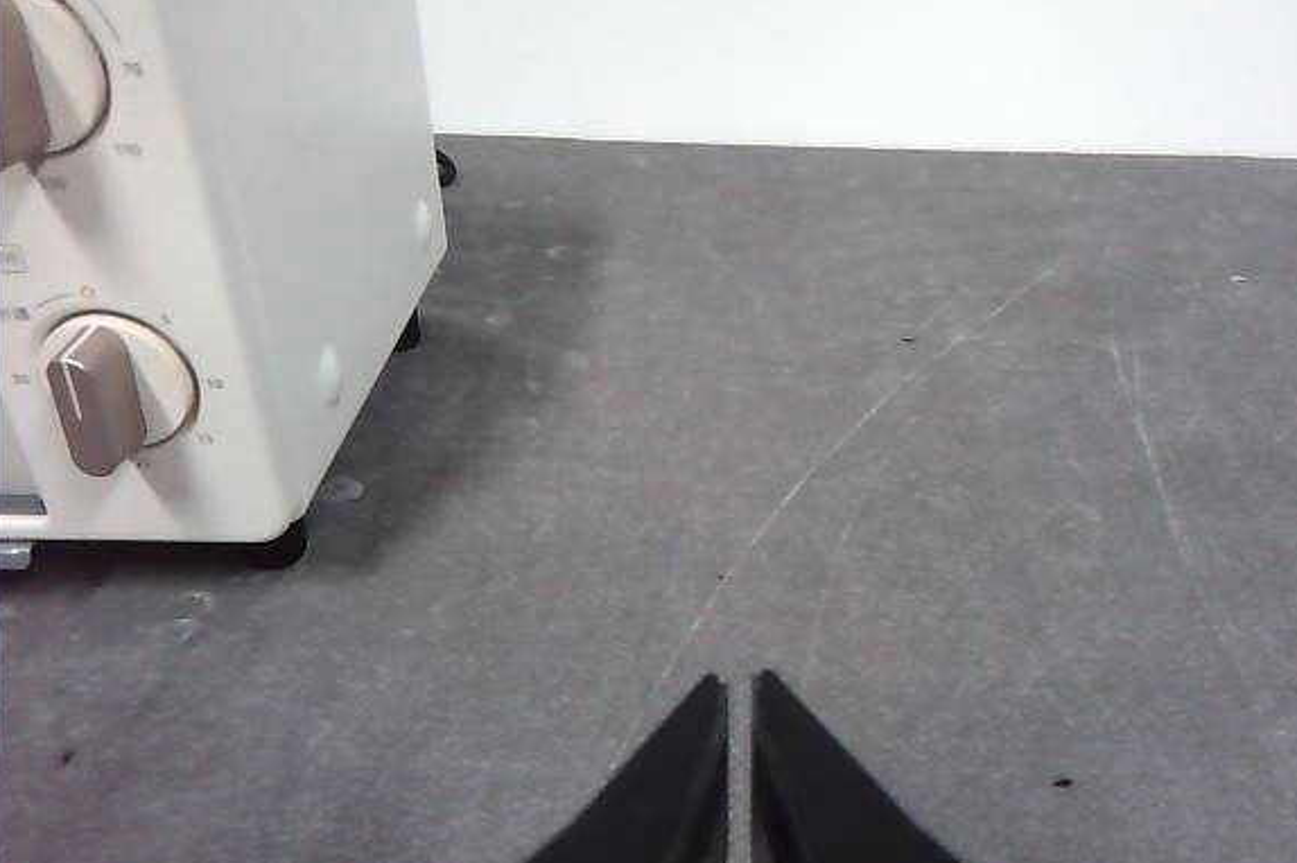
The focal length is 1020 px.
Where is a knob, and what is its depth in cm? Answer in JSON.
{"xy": [120, 382], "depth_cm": 24.3}
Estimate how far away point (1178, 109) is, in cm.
67.8
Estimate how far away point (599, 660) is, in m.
0.287
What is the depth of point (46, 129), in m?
0.213
